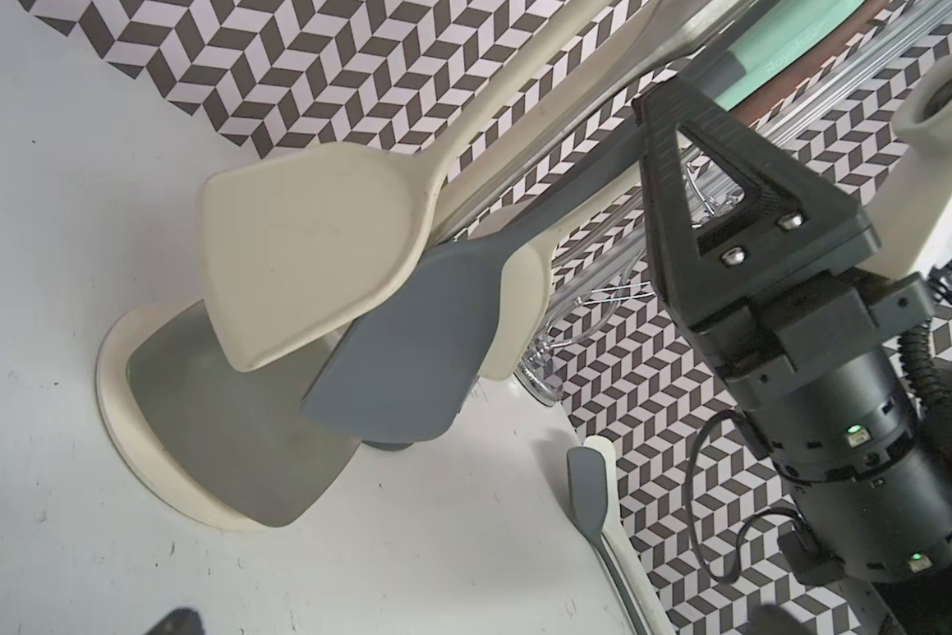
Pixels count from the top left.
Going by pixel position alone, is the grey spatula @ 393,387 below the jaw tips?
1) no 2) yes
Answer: 1
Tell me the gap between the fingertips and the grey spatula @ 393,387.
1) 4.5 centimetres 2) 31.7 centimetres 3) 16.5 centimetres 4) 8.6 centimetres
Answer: 3
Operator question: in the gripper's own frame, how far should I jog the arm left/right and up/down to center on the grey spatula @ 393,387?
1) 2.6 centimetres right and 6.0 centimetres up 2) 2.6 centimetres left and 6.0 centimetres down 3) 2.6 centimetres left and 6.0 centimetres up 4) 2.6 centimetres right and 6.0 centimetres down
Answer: 2
